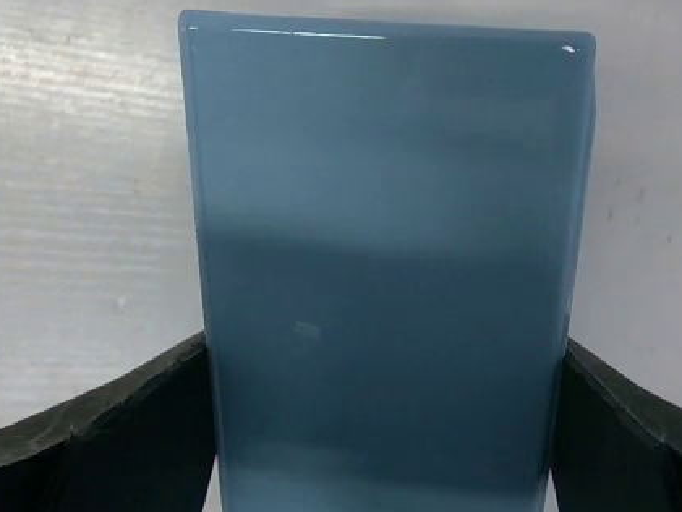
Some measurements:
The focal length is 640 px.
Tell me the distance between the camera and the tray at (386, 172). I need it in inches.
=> about 4.5 inches
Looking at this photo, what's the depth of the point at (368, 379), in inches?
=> about 5.1 inches
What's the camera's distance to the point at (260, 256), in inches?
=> about 4.9 inches
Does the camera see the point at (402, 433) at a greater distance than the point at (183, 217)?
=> no
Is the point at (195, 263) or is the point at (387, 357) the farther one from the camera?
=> the point at (195, 263)
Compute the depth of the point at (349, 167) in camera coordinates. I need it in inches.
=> about 4.6 inches
